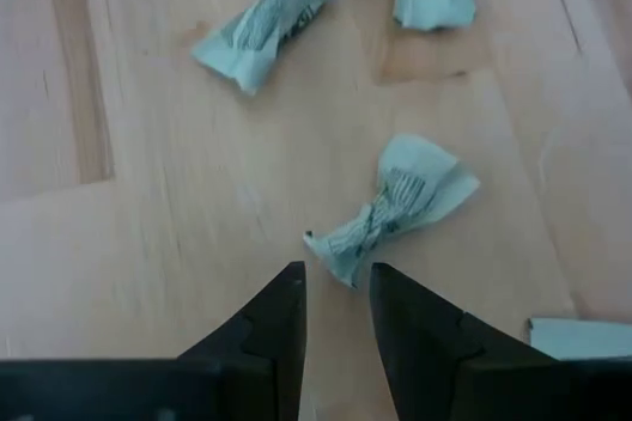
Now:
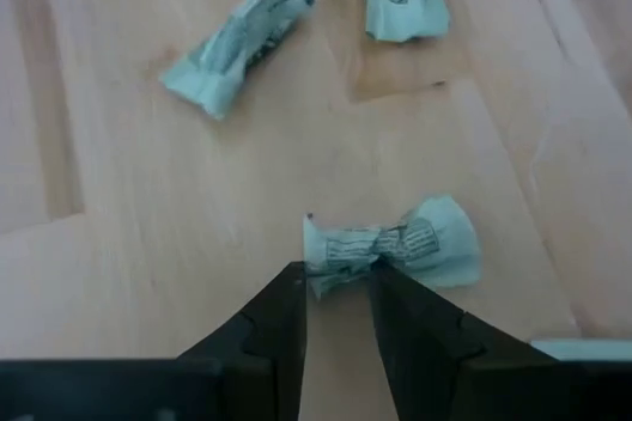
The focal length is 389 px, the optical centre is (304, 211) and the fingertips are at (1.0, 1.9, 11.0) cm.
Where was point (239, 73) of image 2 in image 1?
[273, 50]
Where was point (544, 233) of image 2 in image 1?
[548, 223]
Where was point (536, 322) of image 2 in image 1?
[535, 304]
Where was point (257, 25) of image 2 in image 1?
[291, 5]
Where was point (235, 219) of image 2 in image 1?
[259, 192]
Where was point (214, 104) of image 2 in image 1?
[248, 79]
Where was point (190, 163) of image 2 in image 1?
[219, 135]
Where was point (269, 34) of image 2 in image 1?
[301, 14]
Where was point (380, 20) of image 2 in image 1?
[407, 7]
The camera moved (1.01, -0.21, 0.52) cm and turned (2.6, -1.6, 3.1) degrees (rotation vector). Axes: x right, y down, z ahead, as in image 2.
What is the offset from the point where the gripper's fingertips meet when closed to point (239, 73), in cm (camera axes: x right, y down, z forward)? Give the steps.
In image 1: (273, 50)
Lens distortion: small
Corrected for the turn = (273, 50) rotated by (-2.6, 1.6, -3.1) degrees = (276, 72)
Disparity in x = 276 - 239 = 37 px
Pixels from centre = 276 - 304 = -28 px
Depth = (focal length · move right - pixels from centre · move ahead) / disparity = (389 · 1.01 - (-28) · 0.52) / 37 = (392.89 - (-14.56)) / 37 = 407.45 / 37 = 11.0 cm
Right of the camera = (x - centre x) · depth / focal length = (239 - 304) · 11.0 / 389 = -1.8 cm
Down from the camera = (y - centre y) · depth / focal length = (73 - 211) · 11.0 / 389 = -3.9 cm
Offset = (right, down, depth) - fingertips = (-1.8, -3.9, 11.0) - (1.0, 1.9, 11.0) = (-2.8, -5.8, 0.0) cm
Between the fingers? no
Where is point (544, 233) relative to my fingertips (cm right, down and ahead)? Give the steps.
In image 1: (548, 223)
Lens distortion: small
Corrected for the turn = (548, 223) rotated by (-2.6, 1.6, -3.1) degrees = (565, 227)
Disparity in x = 565 - 544 = 21 px
Pixels from centre = 565 - 304 = 261 px
Depth = (focal length · move right - pixels from centre · move ahead) / disparity = (389 · 1.01 - 261 · 0.52) / 21 = (392.89 - 135.72) / 21 = 257.17 / 21 = 12.2 cm
Right of the camera = (x - centre x) · depth / focal length = (544 - 304) · 12.2 / 389 = 7.5 cm
Down from the camera = (y - centre y) · depth / focal length = (233 - 211) · 12.2 / 389 = 0.7 cm
Offset = (right, down, depth) - fingertips = (7.5, 0.7, 12.2) - (1.0, 1.9, 11.0) = (6.5, -1.2, 1.2) cm
Between the fingers? no
